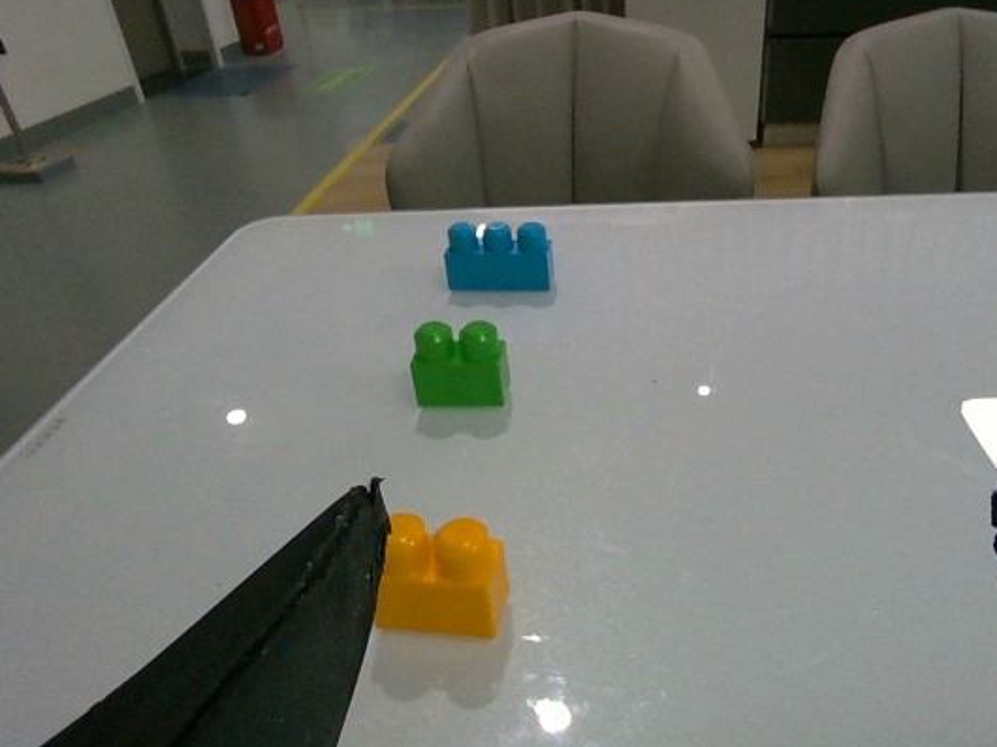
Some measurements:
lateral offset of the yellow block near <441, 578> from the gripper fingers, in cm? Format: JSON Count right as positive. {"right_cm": -8.7}
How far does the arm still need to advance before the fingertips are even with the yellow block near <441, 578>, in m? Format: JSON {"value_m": 0.176}
